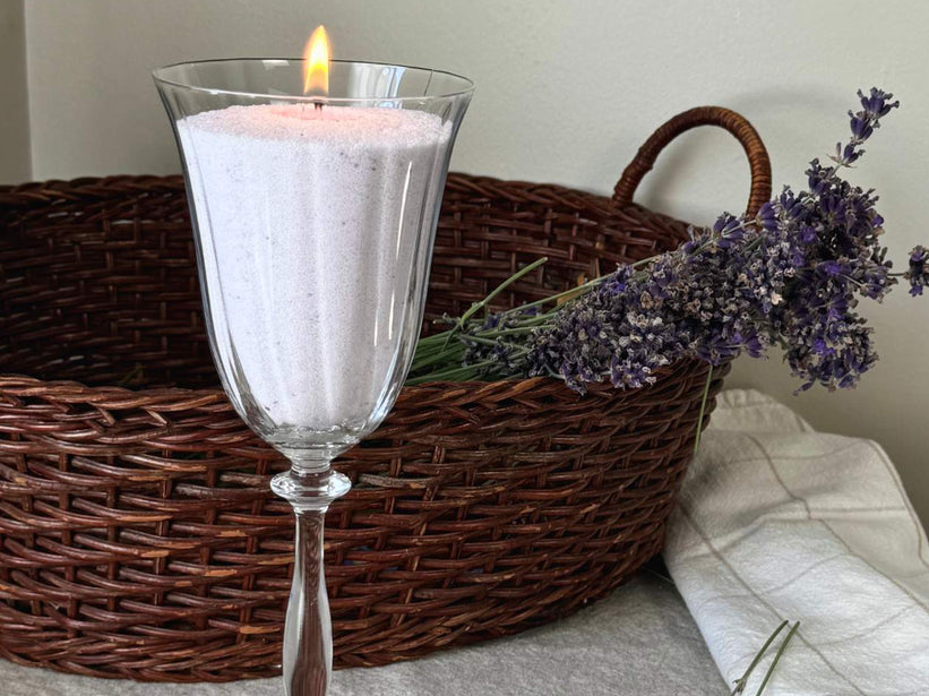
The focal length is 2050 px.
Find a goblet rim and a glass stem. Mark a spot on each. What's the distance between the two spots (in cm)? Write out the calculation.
Goblet rim: at (307, 97), depth ≈ 51.6 cm
Glass stem: at (308, 617), depth ≈ 56.0 cm
Difference in the image plane ≈ 13.6 cm
Depth difference = 56.0 - 51.6 = 4.4 cm
Straight-line distance = √(difference in the image plane² + depth difference²) = √(13.6² + 4.4²) = 14.3 cm
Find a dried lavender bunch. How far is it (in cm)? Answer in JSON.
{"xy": [723, 292], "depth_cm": 62.2}
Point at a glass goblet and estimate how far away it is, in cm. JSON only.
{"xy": [307, 360], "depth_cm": 52.7}
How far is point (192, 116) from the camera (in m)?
0.518
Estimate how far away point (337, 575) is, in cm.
61.9
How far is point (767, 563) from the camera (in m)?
0.708
